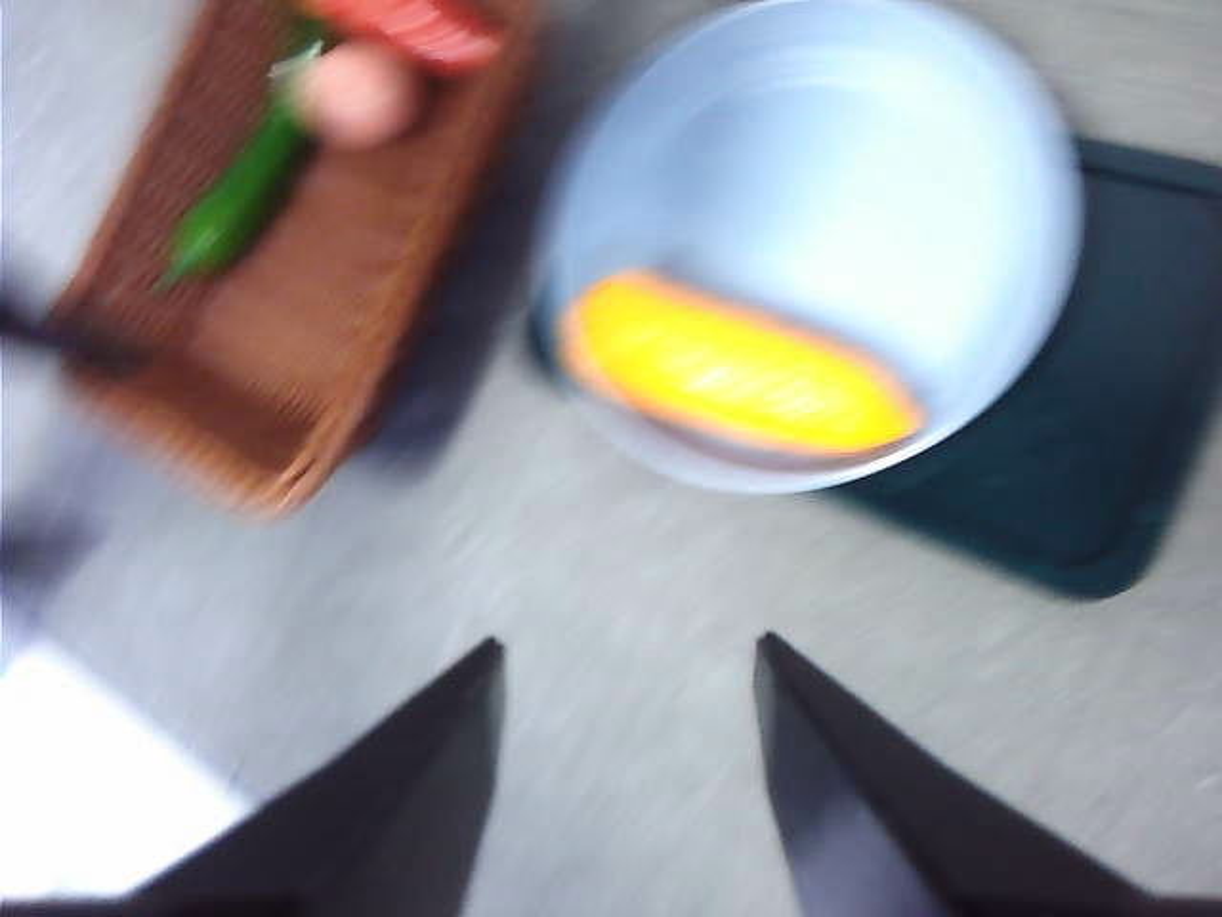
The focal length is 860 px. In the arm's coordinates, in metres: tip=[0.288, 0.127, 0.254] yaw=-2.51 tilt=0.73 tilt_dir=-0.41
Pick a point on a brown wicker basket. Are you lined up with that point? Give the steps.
Brown wicker basket: pixel (268, 344)
Where the gripper would land if it went straight down: (871, 672)
Offset right in the picture ≈ -0.292 m
Offset up in the picture ≈ 0.162 m
Picture right, in the arm's axes = (cos(yaw), sin(yaw)) = (cos(-2.51), sin(-2.51)) = (-0.807, -0.590)
Picture up, in the arm's axes = (-sin(yaw), cos(yaw)) = (0.590, -0.807)
Move = offset right × picture right + offset up × picture up = -0.292 × (-0.807, -0.590) + 0.162 × (0.590, -0.807) = (0.331, 0.042) m
Target = tip + move = (0.288, 0.127) + (0.331, 0.042) = (0.619, 0.169) m
Length of the move = √(0.331² + 0.042²) = 0.334 m
Lined up (within 0.02 m)? 0.334 ≥ 0.02, so no
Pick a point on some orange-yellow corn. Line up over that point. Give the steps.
Orange-yellow corn: pixel (734, 377)
Where the gripper would land if it went straight down: (871, 672)
Offset right in the picture ≈ -0.036 m
Offset up in the picture ≈ 0.105 m
Picture right, in the arm's axes = (cos(yaw), sin(yaw)) = (cos(-2.51), sin(-2.51)) = (-0.807, -0.590)
Picture up, in the arm's axes = (-sin(yaw), cos(yaw)) = (0.590, -0.807)
Move = offset right × picture right + offset up × picture up = -0.036 × (-0.807, -0.590) + 0.105 × (0.590, -0.807) = (0.091, -0.063) m
Target = tip + move = (0.288, 0.127) + (0.091, -0.063) = (0.379, 0.064) m
Length of the move = √(0.091² + (-0.063)²) = 0.111 m
Lined up before the move (within 0.02 m)? 0.111 ≥ 0.02, so no
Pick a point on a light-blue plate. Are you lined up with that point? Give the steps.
Light-blue plate: pixel (862, 172)
Where the gripper would land if it went straight down: (871, 672)
Offset right in the picture ≈ 0.010 m
Offset up in the picture ≈ 0.195 m
Picture right, in the arm's axes = (cos(yaw), sin(yaw)) = (cos(-2.51), sin(-2.51)) = (-0.807, -0.590)
Picture up, in the arm's axes = (-sin(yaw), cos(yaw)) = (0.590, -0.807)
Move = offset right × picture right + offset up × picture up = 0.010 × (-0.807, -0.590) + 0.195 × (0.590, -0.807) = (0.107, -0.163) m
Target = tip + move = (0.288, 0.127) + (0.107, -0.163) = (0.395, -0.036) m
Length of the move = √(0.107² + (-0.163)²) = 0.195 m
Lined up (within 0.02 m)? 0.195 ≥ 0.02, so no
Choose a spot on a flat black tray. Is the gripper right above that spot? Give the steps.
Flat black tray: pixel (1068, 421)
Where the gripper would land if it went straight down: (871, 672)
Offset right in the picture ≈ 0.074 m
Offset up in the picture ≈ 0.088 m
Picture right, in the arm's axes = (cos(yaw), sin(yaw)) = (cos(-2.51), sin(-2.51)) = (-0.807, -0.590)
Picture up, in the arm's axes = (-sin(yaw), cos(yaw)) = (0.590, -0.807)
Move = offset right × picture right + offset up × picture up = 0.074 × (-0.807, -0.590) + 0.088 × (0.590, -0.807) = (-0.008, -0.115) m
Target = tip + move = (0.288, 0.127) + (-0.008, -0.115) = (0.280, 0.012) m
Length of the move = √((-0.008)² + (-0.115)²) = 0.115 m
Lined up (within 0.02 m)? 0.115 ≥ 0.02, so no
